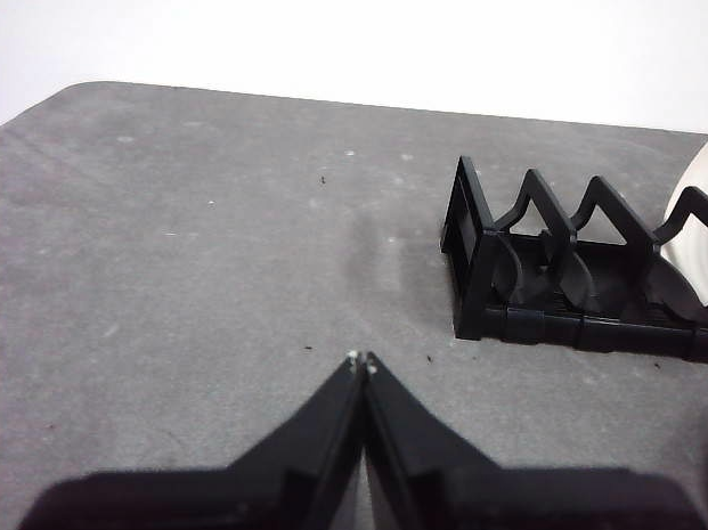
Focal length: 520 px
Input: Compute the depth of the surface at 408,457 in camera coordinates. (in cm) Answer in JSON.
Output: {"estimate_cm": 8.1}
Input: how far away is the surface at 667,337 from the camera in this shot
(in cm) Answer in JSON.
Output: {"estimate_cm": 32.4}
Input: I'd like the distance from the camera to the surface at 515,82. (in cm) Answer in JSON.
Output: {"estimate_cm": 73.1}
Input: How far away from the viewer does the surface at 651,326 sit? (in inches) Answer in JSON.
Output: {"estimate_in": 12.7}
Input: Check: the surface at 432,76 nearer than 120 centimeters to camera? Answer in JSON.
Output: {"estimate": true}
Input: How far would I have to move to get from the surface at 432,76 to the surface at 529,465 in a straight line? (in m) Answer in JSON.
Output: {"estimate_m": 0.597}
